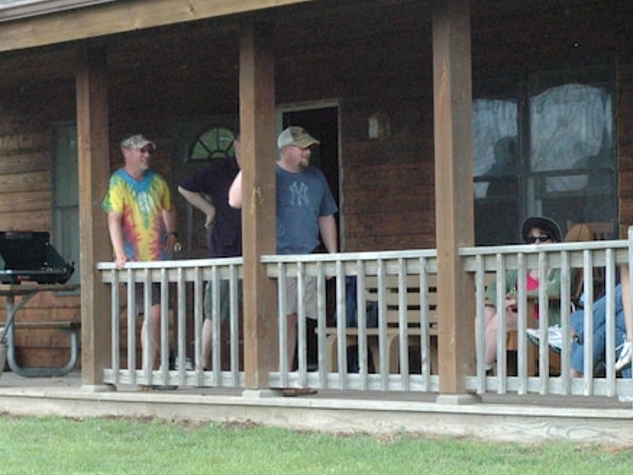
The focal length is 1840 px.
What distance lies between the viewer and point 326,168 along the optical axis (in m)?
14.4

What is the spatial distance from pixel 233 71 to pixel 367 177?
1781 mm

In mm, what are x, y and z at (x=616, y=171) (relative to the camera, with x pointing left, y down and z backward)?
(-1941, -429, -11844)

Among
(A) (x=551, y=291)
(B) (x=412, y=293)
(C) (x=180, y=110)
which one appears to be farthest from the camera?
(C) (x=180, y=110)

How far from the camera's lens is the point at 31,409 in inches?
489

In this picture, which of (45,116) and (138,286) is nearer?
(138,286)

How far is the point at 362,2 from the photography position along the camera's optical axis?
10.9 m

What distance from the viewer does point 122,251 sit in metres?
11.9

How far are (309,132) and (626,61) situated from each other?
135 inches

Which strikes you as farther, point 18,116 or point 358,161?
point 18,116

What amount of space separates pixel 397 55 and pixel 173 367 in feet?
9.14

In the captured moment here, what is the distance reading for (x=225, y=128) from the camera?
15.1 meters

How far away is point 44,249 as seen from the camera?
46.6ft

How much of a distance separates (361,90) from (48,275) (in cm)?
274

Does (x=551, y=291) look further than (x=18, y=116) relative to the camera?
No

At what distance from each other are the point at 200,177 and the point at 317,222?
1.25 metres

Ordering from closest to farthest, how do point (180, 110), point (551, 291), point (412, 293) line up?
point (551, 291) → point (412, 293) → point (180, 110)

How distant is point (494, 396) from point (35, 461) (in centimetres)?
260

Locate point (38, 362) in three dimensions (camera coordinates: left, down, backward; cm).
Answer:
(251, 113, -1690)

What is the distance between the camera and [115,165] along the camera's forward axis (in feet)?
53.0

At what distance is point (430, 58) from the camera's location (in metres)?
13.4

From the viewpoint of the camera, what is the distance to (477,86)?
12830mm

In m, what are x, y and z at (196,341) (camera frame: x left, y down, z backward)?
(0.75, 0.65, -11.60)
